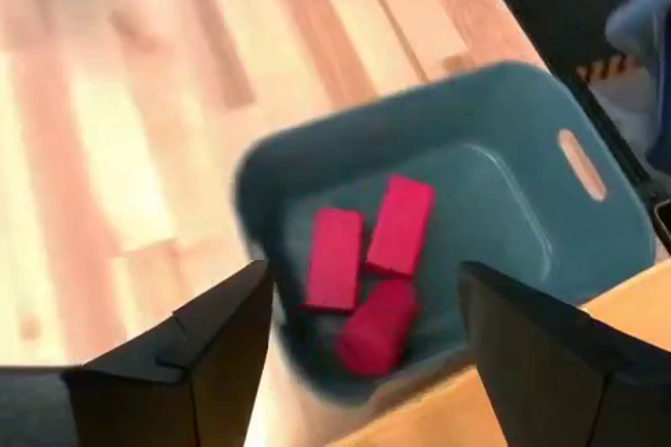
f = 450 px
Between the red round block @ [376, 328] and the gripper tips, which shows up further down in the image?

the red round block @ [376, 328]

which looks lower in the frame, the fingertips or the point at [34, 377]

the point at [34, 377]

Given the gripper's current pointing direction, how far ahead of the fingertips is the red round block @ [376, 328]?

0.122 m

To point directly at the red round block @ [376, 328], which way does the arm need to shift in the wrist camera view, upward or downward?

down

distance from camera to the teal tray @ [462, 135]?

0.331 m

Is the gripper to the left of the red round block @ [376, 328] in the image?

yes

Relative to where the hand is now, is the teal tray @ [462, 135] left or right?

right

